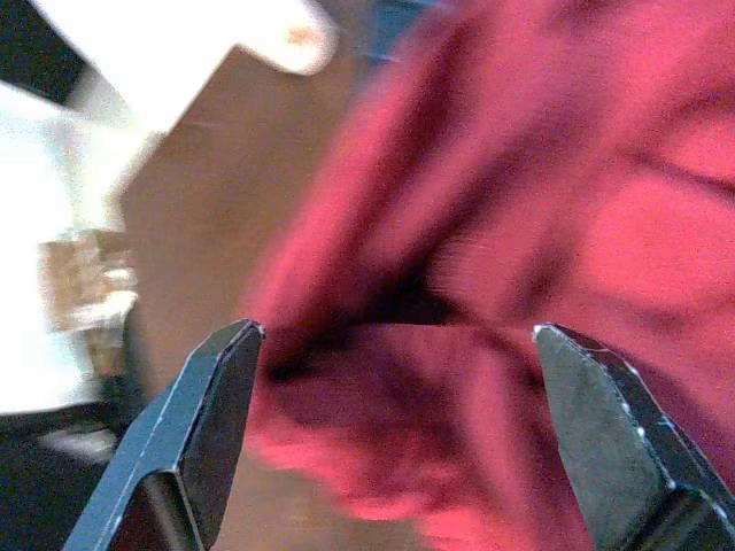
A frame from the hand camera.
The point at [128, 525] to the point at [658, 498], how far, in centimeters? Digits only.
7.5

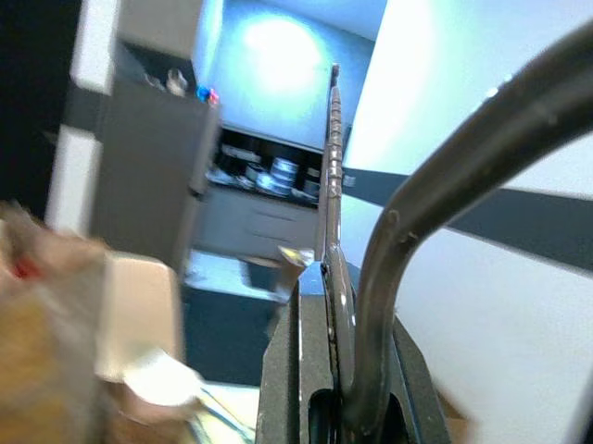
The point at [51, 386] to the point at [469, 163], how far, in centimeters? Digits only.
46.7

